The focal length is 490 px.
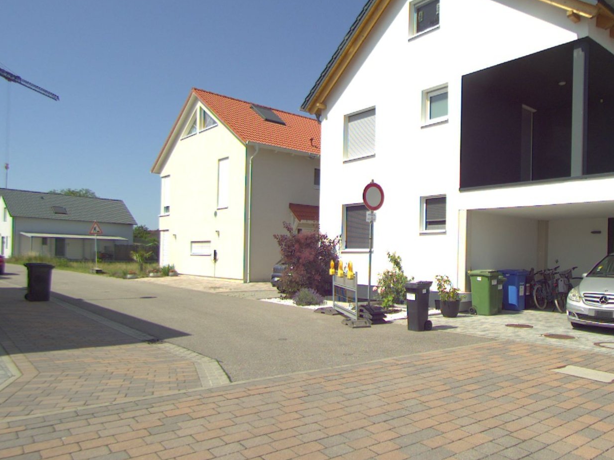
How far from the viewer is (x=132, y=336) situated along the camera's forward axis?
8.61m

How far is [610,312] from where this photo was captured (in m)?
8.57

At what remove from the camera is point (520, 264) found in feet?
45.6

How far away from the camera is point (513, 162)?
14.0 metres

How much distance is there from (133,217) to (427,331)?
201ft

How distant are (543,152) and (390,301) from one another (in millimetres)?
6690

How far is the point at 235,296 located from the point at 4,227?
173 ft

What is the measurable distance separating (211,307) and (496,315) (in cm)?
683

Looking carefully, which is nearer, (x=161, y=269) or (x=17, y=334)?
(x=17, y=334)

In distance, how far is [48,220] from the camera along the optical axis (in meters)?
58.7

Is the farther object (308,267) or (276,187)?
(276,187)

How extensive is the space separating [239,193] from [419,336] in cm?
1470

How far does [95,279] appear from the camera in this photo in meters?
21.1

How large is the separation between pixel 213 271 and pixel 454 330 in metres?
16.3

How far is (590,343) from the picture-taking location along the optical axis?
23.5 ft

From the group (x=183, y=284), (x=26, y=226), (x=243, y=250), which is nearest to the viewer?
(x=183, y=284)

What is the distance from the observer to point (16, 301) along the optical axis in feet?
43.2

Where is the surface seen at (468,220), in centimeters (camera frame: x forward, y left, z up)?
(1234, -415, 25)

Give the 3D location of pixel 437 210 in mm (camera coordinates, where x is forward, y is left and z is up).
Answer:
(13105, -3536, 521)

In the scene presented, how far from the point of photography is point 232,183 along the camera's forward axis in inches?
873

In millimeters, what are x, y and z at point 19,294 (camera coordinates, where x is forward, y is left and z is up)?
(14928, 8219, -1817)

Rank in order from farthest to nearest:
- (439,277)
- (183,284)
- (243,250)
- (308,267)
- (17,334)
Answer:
1. (243,250)
2. (183,284)
3. (308,267)
4. (439,277)
5. (17,334)

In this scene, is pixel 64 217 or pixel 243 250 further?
pixel 64 217
